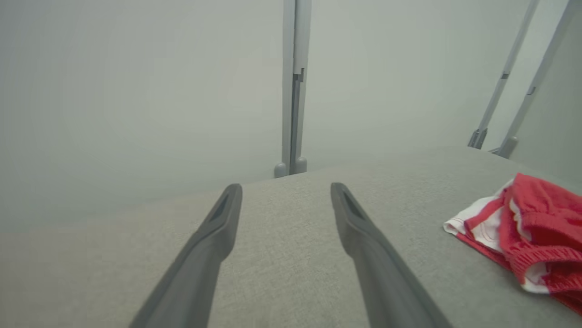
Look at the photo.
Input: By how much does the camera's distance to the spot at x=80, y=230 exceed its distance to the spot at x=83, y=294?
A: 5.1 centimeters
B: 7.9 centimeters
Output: B
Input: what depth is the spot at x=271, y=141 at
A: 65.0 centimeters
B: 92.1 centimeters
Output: A
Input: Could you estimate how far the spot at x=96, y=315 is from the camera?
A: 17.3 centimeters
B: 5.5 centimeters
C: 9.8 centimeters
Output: A
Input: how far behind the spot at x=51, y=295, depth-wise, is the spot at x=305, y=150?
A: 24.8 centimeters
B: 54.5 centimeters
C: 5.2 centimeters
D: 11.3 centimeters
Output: B
